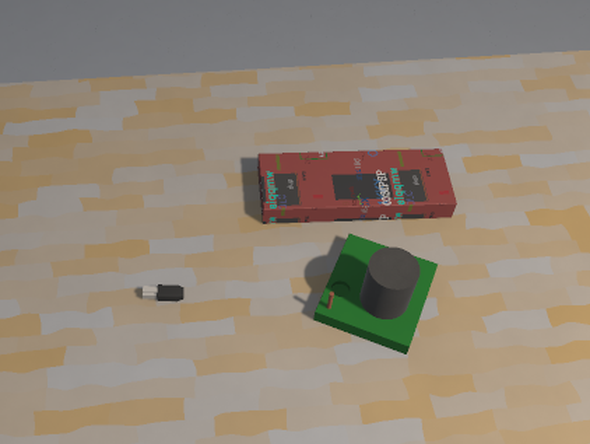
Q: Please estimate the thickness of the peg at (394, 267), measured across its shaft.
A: about 5 centimetres
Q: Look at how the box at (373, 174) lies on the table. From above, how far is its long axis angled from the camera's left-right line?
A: about 6°
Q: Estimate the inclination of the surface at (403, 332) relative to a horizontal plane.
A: about 0°
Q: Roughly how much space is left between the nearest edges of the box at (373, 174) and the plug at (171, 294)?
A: about 12 centimetres
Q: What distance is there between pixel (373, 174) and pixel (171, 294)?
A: about 27 centimetres
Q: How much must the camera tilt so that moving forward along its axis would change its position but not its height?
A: about 52°
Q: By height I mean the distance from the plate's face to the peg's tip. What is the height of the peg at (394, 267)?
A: about 6 centimetres
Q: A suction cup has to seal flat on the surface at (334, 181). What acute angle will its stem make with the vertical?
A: about 0°
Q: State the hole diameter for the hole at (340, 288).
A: about 2 centimetres
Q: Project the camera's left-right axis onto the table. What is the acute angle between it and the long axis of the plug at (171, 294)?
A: about 2°
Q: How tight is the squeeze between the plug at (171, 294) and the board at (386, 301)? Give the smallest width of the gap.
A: about 13 centimetres
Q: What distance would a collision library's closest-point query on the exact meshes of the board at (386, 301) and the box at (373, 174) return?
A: about 3 centimetres
